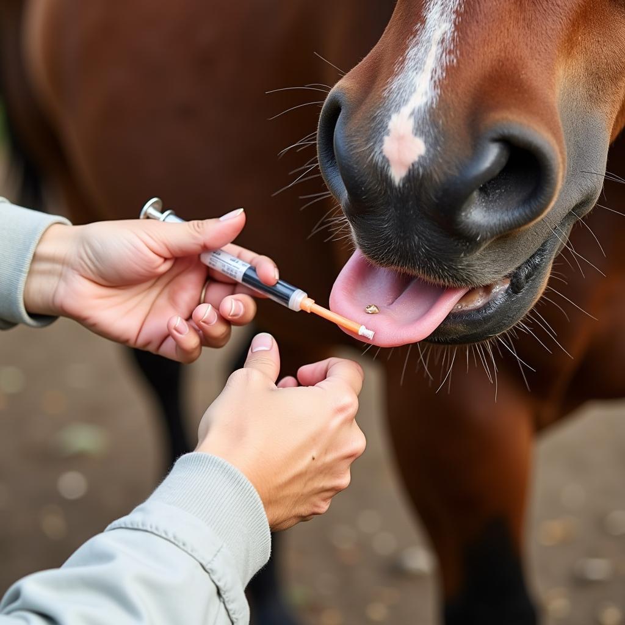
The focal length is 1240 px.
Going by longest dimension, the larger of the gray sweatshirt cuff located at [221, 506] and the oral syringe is the oral syringe.
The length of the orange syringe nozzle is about 4.9 centimeters.
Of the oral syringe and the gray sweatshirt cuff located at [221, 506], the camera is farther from the oral syringe.
